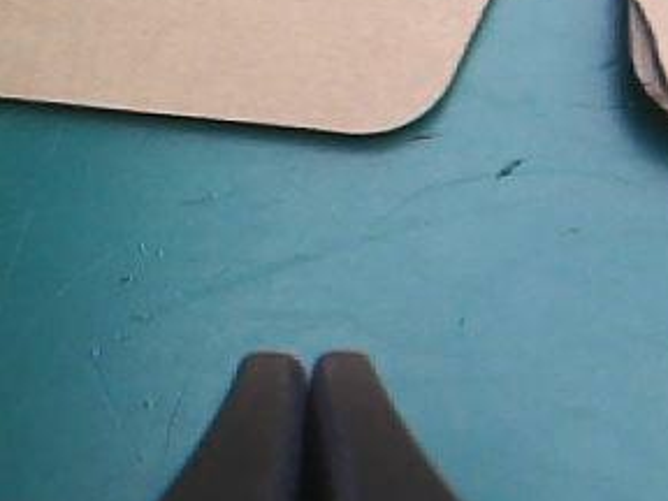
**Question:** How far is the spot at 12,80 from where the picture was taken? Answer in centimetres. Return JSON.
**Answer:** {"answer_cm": 22.6}

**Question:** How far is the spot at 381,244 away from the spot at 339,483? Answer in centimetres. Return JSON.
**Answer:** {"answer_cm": 12.4}

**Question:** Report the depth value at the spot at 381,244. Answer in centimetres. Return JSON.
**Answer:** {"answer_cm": 21.6}

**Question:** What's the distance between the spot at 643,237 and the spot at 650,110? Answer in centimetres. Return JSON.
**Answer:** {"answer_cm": 2.5}

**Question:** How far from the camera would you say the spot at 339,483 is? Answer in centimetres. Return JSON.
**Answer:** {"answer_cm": 9.4}

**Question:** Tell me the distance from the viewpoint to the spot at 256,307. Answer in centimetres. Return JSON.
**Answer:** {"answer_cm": 21.5}

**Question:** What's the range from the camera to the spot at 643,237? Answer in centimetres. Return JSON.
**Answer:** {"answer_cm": 21.3}

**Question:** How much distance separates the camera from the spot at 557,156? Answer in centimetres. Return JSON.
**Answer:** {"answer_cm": 21.7}

